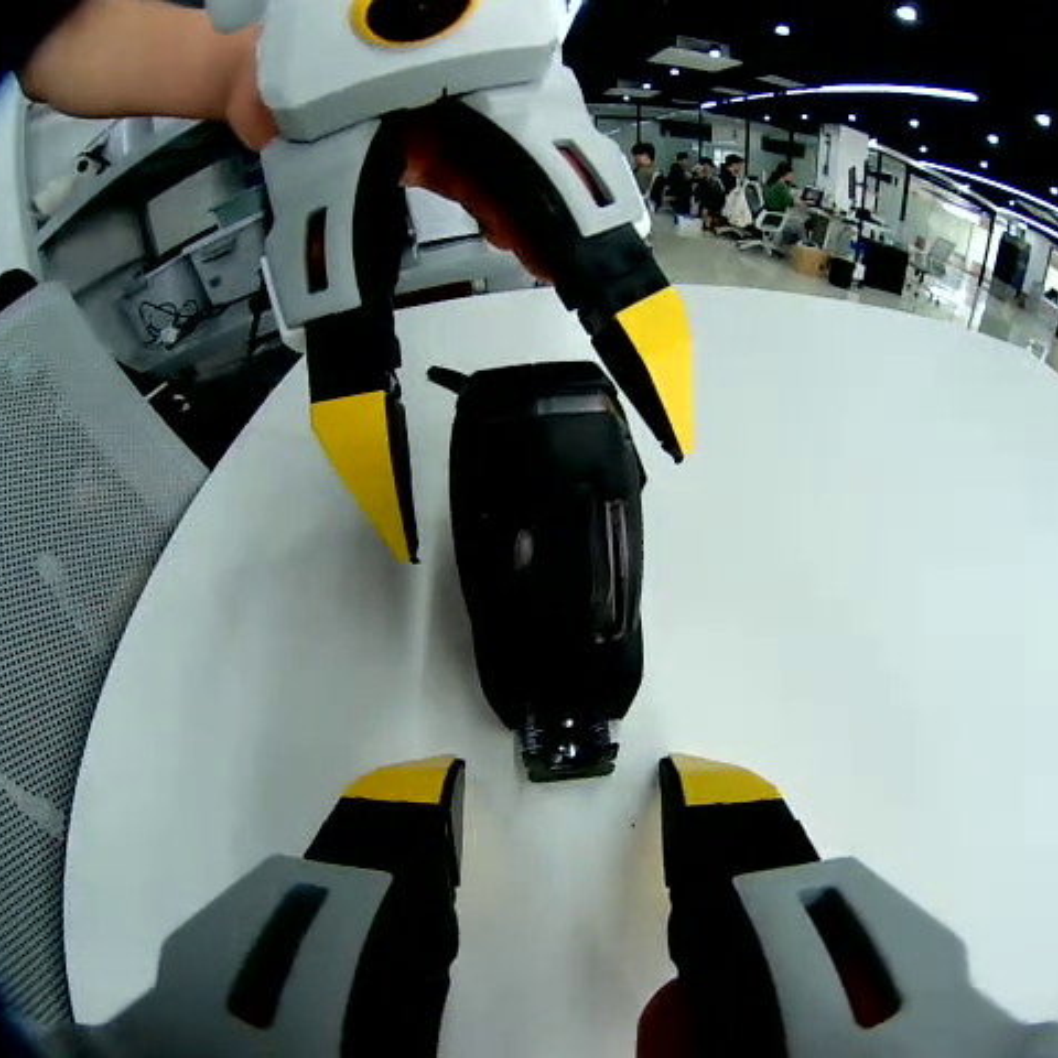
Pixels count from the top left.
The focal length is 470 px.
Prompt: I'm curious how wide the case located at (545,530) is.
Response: roughly 4.5 cm

